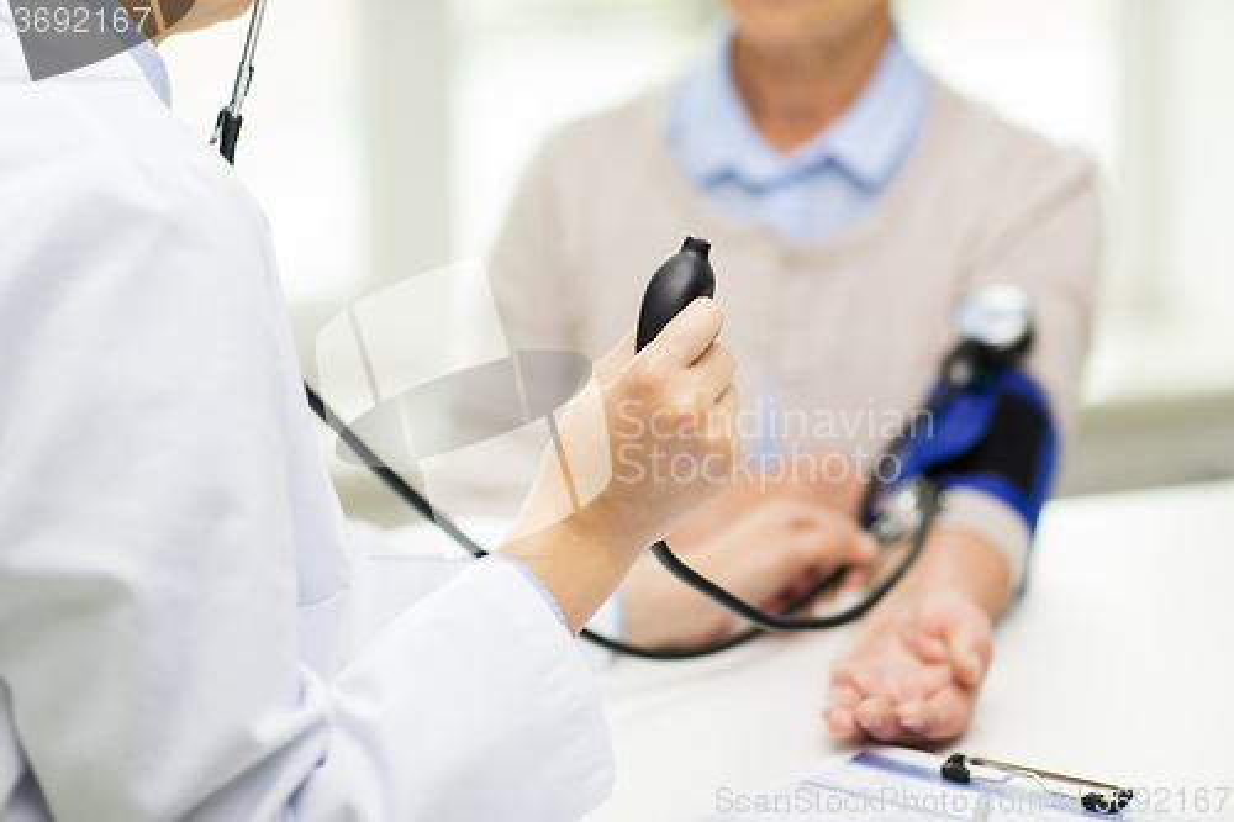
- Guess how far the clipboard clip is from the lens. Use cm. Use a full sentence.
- Seen from the camera, the clipboard clip lies at a depth of 81.9 cm.
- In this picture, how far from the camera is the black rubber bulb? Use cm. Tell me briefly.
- The black rubber bulb sits 74.4 cm from the camera.
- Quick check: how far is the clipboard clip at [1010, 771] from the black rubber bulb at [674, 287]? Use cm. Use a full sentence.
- Going straight from the clipboard clip at [1010, 771] to the black rubber bulb at [674, 287] covers 31.8 cm.
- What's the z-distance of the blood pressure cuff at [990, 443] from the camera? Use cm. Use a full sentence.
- The blood pressure cuff at [990, 443] lies at roughly 122.5 cm from the camera.
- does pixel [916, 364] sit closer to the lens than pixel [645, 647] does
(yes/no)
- No.
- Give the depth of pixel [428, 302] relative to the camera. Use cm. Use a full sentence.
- From the look of it, pixel [428, 302] is 85.4 cm from the camera.
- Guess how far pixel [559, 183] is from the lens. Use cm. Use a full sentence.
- Seen from the camera, pixel [559, 183] lies at a depth of 154.3 cm.
